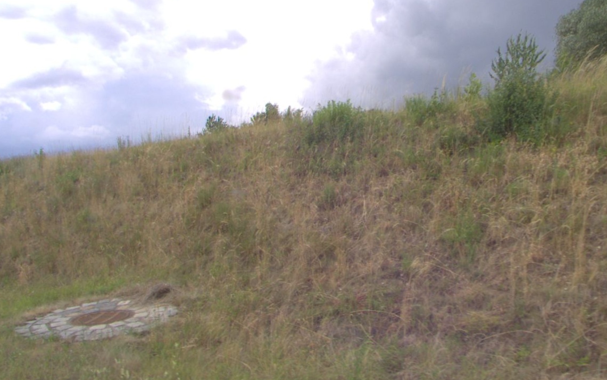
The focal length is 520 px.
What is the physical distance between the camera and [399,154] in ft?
30.7

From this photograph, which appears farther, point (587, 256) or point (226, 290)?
point (226, 290)

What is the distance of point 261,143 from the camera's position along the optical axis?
12.9m

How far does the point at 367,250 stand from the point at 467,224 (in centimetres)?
155

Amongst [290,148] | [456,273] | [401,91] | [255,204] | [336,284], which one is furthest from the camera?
[290,148]

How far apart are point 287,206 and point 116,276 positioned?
3.17 metres

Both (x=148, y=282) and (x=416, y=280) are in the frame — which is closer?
(x=416, y=280)

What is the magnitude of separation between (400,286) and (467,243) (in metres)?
1.07

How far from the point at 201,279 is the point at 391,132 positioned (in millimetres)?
4692

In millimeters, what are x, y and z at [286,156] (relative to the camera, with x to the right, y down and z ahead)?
(-349, -690, 11527)

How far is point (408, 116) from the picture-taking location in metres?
10.9

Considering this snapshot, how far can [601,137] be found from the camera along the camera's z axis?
7656mm

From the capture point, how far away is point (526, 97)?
8.59 m

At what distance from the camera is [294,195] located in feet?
33.0

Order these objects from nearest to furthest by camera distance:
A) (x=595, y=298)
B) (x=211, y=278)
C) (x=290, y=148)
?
(x=595, y=298)
(x=211, y=278)
(x=290, y=148)

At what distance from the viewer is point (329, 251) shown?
7.82 meters

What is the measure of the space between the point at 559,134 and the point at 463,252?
9.76ft

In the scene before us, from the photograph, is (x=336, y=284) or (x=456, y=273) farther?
(x=336, y=284)

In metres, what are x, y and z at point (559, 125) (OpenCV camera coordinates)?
(4.27, -1.03, 8.32)

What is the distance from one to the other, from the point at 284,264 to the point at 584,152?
4877mm

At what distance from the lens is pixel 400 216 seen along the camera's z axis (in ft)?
26.4

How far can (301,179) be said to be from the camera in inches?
415

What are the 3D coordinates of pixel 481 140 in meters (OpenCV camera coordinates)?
(3.11, -0.82, 8.84)
